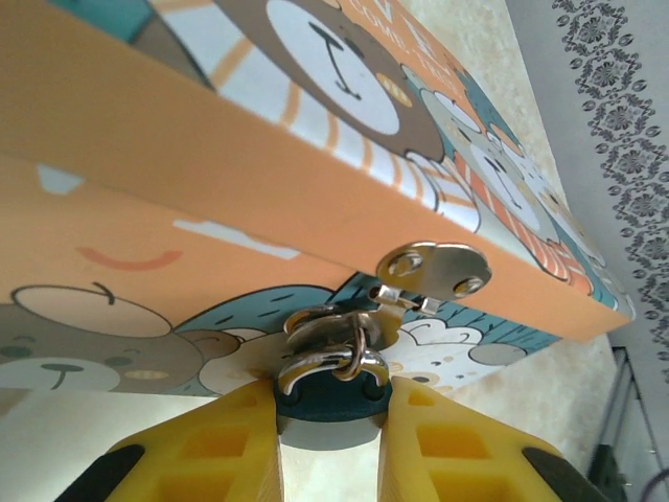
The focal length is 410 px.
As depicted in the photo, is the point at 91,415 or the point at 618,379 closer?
the point at 91,415

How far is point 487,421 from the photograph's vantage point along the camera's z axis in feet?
0.24

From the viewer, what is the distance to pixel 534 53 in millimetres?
570

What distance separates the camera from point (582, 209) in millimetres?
577

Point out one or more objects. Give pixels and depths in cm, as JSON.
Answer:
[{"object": "tiny blue-teal padlock", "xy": [328, 401], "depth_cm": 7.9}]

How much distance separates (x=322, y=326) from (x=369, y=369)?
0.57 inches

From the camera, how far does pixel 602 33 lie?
1.712 feet

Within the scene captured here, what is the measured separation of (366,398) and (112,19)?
0.07 meters

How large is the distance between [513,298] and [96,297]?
73 millimetres

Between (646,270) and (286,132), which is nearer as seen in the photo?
(286,132)

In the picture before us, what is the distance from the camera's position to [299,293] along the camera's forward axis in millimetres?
66

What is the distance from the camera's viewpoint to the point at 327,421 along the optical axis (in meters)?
0.08

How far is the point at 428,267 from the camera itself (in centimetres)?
6.1

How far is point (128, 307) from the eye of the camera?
2.42 inches

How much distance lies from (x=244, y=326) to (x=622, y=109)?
0.63 meters

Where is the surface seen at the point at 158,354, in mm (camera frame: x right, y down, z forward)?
(-31, 19, 76)

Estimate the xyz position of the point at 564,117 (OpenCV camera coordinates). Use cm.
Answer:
(33.0, -19.0, 56.5)

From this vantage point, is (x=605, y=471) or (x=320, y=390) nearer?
(x=320, y=390)
